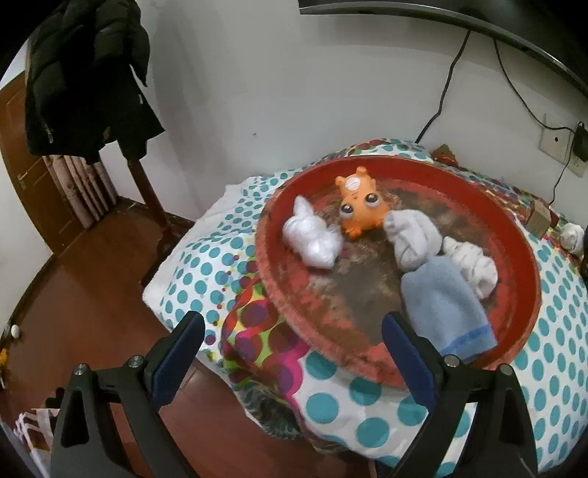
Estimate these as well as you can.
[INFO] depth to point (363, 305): 19.0 cm
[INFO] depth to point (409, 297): 17.1 cm
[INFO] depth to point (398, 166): 31.8 cm
